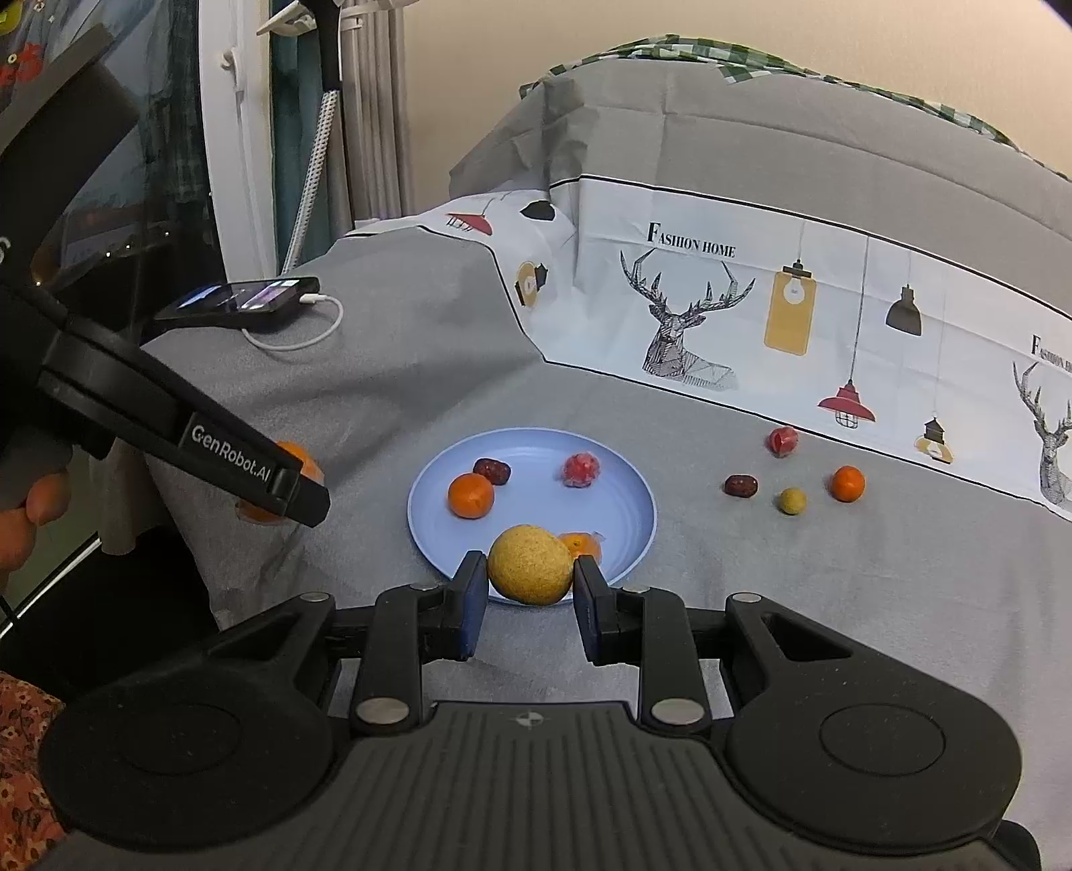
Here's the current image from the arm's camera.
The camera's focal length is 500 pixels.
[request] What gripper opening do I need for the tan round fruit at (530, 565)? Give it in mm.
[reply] The real-world width of the tan round fruit at (530, 565) is close to 24mm.
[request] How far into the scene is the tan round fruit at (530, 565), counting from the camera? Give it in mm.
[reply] The tan round fruit at (530, 565) appears at a camera distance of 133mm.
